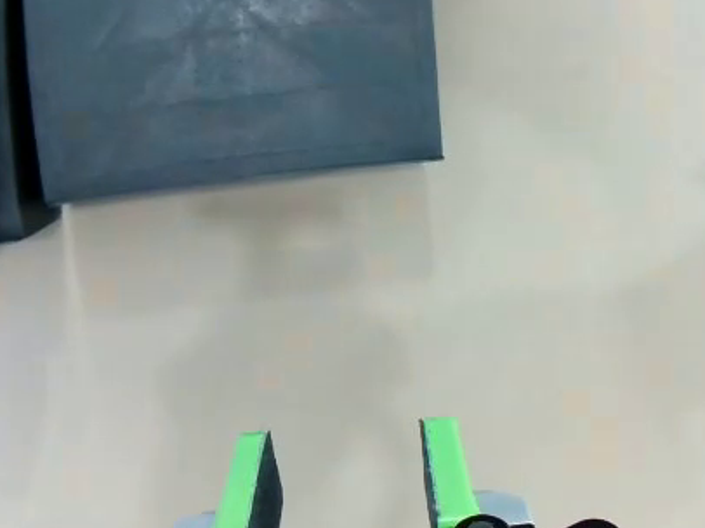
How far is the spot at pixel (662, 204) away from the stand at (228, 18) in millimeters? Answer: 316
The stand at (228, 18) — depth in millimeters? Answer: 298
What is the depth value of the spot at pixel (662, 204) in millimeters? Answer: 413
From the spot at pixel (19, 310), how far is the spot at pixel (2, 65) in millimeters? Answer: 157
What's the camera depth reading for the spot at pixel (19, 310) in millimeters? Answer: 360
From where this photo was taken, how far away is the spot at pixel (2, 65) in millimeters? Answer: 280
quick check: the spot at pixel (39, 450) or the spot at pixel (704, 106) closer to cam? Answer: spot at pixel (39, 450)
